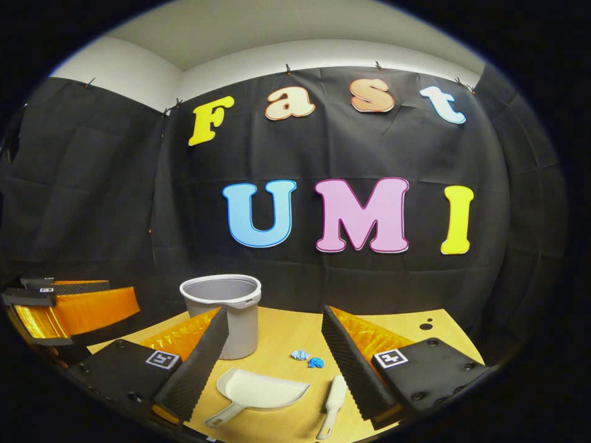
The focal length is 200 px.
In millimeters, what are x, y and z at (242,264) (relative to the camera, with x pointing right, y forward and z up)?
(-237, 854, -225)

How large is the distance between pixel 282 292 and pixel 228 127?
93.6cm

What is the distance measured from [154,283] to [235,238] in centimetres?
58.8

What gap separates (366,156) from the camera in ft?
2.340

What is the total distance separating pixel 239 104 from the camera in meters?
0.826

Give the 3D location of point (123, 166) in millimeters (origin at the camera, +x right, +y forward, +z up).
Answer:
(-866, 684, 338)

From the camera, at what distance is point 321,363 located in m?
0.420

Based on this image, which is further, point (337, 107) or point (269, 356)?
point (337, 107)

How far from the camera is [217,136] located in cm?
84.6

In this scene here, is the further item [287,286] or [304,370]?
[287,286]

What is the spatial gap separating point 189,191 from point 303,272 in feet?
2.375

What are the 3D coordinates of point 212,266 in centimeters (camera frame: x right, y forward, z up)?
(-41.1, 89.4, -25.3)

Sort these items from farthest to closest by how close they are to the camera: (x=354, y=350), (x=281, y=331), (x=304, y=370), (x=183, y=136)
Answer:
(x=183, y=136)
(x=281, y=331)
(x=304, y=370)
(x=354, y=350)

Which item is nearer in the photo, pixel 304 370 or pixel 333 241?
pixel 304 370

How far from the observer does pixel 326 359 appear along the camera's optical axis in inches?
17.47

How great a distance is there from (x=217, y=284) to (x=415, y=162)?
2.962 feet

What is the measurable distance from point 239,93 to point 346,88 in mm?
560

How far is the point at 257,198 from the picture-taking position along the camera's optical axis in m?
0.826

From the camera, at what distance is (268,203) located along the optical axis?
0.816 metres

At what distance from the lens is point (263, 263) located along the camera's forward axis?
0.832m

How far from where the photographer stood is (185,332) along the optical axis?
0.290ft

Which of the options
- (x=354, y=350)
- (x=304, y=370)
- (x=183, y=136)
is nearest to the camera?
(x=354, y=350)

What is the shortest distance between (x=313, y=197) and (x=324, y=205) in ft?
0.181
